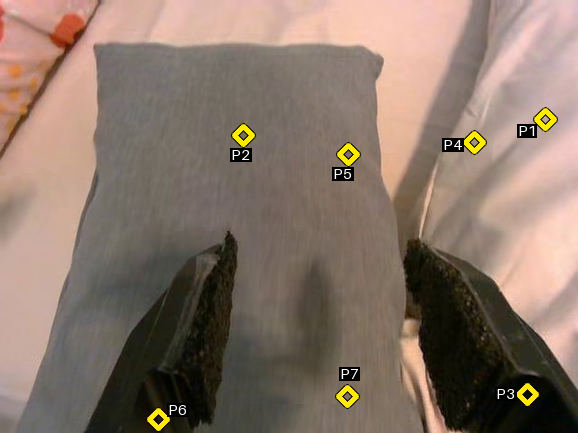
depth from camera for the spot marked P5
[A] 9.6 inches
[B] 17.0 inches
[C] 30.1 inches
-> [A]
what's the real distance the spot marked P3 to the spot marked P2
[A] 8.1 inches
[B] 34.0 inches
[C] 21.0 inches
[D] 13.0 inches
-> [A]
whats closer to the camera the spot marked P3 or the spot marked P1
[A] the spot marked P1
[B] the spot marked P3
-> [B]
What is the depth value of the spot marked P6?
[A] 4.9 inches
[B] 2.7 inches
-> [B]
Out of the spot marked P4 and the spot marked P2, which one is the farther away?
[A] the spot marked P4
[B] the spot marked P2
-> [A]
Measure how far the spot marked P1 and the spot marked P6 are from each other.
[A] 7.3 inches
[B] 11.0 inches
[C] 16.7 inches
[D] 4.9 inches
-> [B]
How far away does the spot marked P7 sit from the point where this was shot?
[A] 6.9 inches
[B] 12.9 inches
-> [A]
